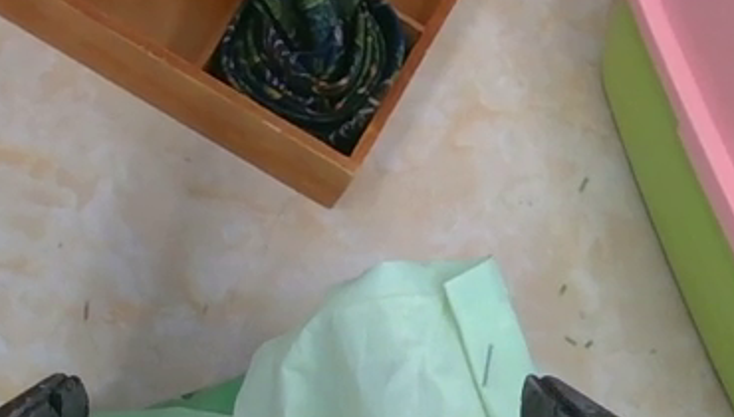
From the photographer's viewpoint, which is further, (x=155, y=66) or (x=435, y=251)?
(x=435, y=251)

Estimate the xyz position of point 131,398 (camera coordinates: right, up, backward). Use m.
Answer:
(-0.109, -0.088, -0.384)

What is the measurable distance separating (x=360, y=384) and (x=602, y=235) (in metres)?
0.28

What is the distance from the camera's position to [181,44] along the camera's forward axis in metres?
0.45

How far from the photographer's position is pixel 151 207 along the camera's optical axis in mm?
418

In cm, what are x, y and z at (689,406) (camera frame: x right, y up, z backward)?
(17.1, -10.6, -46.3)

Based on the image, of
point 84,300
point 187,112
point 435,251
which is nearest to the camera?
point 84,300

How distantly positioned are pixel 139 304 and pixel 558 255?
0.22 m

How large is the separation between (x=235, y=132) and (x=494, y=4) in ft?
0.61

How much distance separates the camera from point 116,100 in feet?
1.42

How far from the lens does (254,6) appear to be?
0.40 meters

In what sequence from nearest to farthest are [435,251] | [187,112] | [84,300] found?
[84,300]
[187,112]
[435,251]

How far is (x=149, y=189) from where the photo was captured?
421 mm

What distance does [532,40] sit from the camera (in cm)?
51.6

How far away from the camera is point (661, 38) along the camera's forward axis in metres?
0.42

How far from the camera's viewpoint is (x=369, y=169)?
0.46 m

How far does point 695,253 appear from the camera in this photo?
17.63 inches

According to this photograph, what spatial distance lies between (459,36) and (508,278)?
0.470 feet

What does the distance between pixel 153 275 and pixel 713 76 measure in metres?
0.28

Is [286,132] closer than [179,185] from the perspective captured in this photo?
Yes

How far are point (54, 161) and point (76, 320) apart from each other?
0.08m

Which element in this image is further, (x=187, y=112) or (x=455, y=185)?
(x=455, y=185)

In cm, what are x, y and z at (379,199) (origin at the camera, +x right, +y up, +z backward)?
(0.6, 0.4, -45.4)
